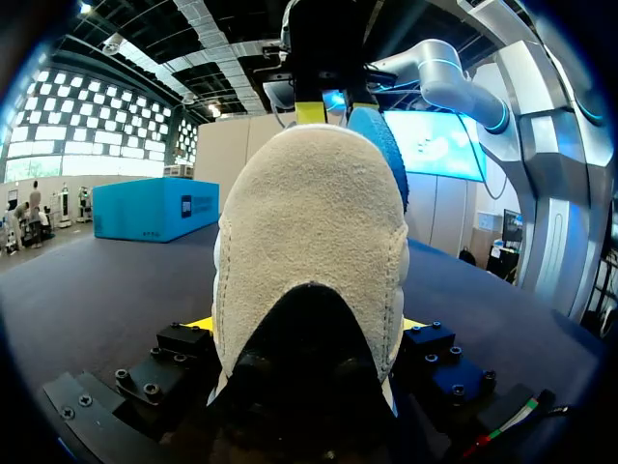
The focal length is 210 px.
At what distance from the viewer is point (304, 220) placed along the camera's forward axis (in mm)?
67

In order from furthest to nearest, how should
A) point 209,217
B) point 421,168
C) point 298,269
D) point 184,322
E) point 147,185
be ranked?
point 421,168 → point 209,217 → point 147,185 → point 184,322 → point 298,269

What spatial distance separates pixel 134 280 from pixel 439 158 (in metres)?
2.112

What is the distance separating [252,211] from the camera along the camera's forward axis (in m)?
0.069

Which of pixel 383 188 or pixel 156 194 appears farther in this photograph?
pixel 156 194

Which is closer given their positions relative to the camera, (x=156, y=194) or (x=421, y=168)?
(x=156, y=194)

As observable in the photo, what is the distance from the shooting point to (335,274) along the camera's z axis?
65 millimetres

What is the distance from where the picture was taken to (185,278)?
0.716 feet

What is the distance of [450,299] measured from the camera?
195mm

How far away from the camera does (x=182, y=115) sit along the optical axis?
179.40 inches

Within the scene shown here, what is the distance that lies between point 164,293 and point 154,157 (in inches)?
248.59

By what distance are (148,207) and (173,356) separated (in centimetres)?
41.9

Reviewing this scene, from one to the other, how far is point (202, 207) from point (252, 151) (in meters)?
2.023

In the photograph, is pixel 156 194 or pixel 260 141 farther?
pixel 260 141

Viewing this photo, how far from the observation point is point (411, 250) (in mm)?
425

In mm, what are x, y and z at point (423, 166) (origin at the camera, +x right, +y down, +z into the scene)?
(1081, -652, 1604)

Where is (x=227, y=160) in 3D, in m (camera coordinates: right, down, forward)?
(-1.027, -0.972, 2.357)

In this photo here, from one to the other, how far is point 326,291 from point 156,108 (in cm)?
678.0

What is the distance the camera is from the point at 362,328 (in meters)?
0.062

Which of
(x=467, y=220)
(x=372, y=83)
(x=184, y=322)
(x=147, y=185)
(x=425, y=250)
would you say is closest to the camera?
(x=184, y=322)

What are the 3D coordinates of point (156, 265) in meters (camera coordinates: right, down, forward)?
(-0.225, 0.043, 0.243)

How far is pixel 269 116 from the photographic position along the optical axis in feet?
7.125

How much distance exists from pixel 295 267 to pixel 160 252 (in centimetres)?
35.3
